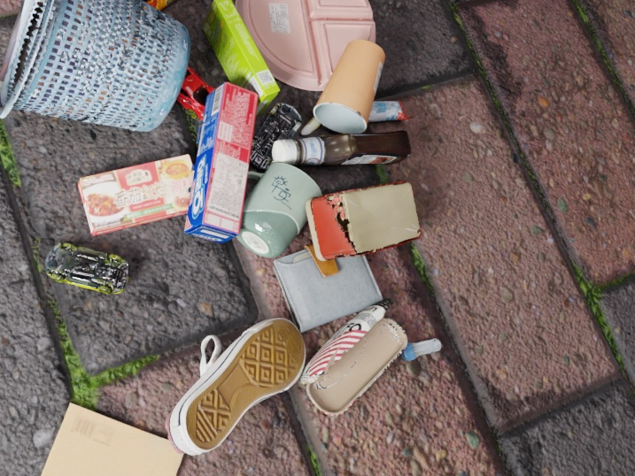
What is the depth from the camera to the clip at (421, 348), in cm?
110.0
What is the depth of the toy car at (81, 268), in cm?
100.7
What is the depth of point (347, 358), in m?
1.00
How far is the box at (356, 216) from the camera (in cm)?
107.1
